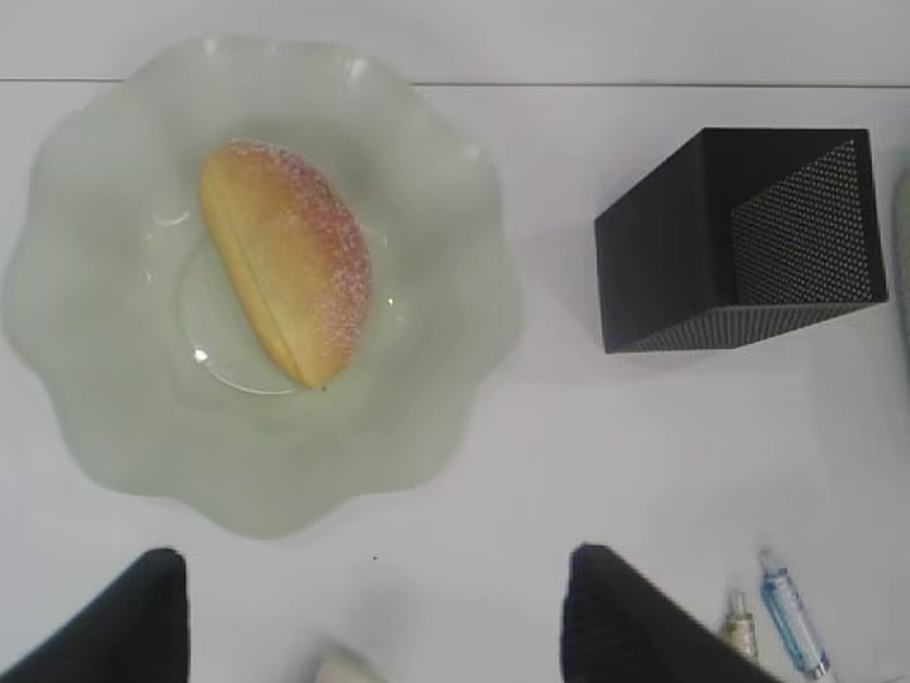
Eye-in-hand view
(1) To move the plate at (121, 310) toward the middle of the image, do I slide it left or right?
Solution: right
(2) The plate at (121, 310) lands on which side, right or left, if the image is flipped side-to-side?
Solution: right
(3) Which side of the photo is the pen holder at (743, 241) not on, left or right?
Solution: left
